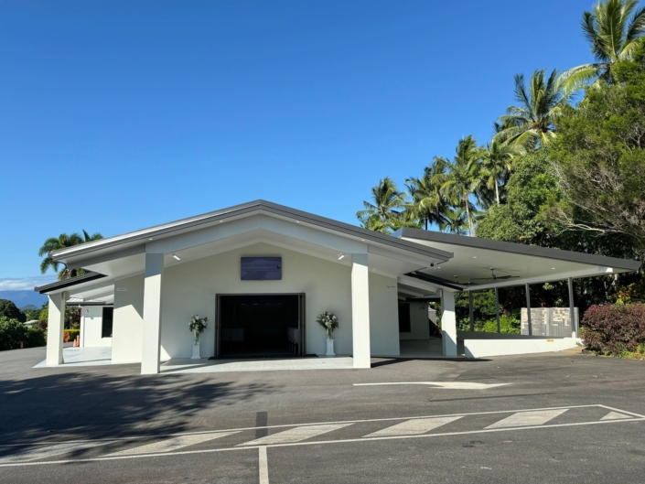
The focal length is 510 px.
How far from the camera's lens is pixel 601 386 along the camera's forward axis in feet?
34.2

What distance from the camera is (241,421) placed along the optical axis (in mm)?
7840

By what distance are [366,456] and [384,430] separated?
1332mm

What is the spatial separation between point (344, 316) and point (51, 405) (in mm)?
10516

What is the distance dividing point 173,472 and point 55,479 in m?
1.16

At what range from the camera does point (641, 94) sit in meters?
18.8

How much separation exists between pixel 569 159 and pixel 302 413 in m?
16.6

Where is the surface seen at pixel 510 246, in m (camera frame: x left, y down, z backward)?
(-5.32, 0.13, -14.42)

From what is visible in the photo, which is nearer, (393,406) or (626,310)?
(393,406)

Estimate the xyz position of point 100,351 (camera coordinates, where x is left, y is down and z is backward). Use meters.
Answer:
(9.72, 4.80, -22.33)

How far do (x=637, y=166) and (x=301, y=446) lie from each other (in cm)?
1714

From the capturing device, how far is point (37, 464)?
5754 mm

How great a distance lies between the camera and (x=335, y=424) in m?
7.41

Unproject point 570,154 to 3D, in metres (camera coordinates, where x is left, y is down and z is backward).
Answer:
(-9.90, -3.51, -20.39)

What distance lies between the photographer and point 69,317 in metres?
39.6

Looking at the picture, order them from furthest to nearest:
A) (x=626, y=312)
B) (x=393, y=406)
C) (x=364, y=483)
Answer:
(x=626, y=312) → (x=393, y=406) → (x=364, y=483)

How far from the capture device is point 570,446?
234 inches

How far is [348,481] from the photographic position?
4.87m

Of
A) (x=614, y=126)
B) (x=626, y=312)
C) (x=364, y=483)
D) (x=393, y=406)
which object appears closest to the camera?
(x=364, y=483)

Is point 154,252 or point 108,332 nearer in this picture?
point 154,252

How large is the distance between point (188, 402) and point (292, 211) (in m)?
5.41

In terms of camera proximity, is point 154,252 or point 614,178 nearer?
point 154,252

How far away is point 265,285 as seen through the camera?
17.8 m
